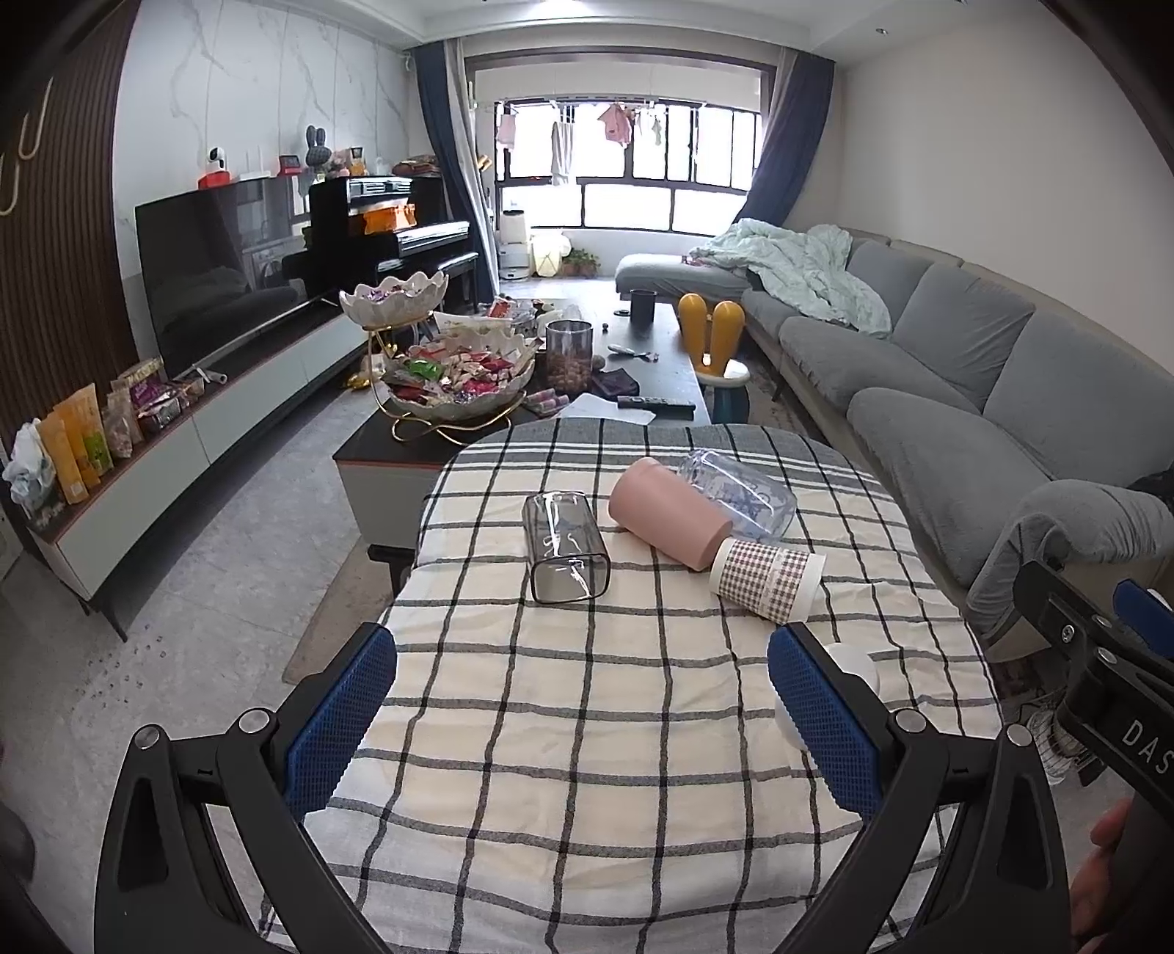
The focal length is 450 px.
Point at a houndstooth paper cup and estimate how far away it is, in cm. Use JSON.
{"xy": [772, 581], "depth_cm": 34.2}
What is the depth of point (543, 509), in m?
0.404
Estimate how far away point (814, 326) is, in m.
1.491
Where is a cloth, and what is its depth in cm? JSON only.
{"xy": [580, 776], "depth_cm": 26.5}
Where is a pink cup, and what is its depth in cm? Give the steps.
Position in the image: (654, 505)
Opposite edges: (618, 479), (718, 546)
Size in pixels = √((718 - 618)² + (546 - 479)²) = 120 px
Actual size ≈ 11.4 cm
Depth = focal length × actual size / size in pixels = 450 × 11.4 / 120 = 42.8 cm
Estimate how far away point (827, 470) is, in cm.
56.3
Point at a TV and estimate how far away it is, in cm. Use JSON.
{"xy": [218, 316], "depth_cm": 131.7}
